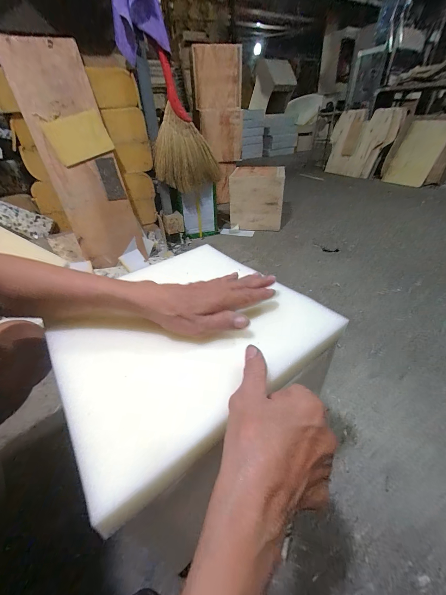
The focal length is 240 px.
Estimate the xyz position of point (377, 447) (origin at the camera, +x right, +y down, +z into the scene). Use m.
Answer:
(0.323, 0.314, 0.508)

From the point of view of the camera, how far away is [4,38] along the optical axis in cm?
79.2

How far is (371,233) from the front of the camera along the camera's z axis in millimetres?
1408

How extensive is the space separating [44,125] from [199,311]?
1.070 metres

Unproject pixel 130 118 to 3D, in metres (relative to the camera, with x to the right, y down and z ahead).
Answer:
(-0.384, -0.739, 1.001)

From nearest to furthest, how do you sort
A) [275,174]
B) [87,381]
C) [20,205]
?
[87,381]
[20,205]
[275,174]

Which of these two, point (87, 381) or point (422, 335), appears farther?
point (422, 335)

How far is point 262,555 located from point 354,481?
0.449m

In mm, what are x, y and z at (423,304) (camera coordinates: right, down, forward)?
(718, 23, 866)

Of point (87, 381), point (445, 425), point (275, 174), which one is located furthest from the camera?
point (275, 174)

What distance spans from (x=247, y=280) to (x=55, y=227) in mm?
1092

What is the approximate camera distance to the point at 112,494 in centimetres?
17.6

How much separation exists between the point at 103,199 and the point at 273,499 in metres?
1.148

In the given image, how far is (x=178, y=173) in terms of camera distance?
115.0 centimetres

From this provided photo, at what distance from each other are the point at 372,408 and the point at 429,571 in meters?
0.264

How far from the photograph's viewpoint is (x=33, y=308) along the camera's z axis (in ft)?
1.003

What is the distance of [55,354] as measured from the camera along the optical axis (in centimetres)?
28.3

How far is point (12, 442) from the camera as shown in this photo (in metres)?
0.548

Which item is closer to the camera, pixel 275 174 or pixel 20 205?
pixel 20 205

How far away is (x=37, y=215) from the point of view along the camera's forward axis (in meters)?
1.040

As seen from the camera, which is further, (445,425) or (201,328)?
(445,425)

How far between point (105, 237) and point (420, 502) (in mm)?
1231

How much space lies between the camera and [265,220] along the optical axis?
148.2cm
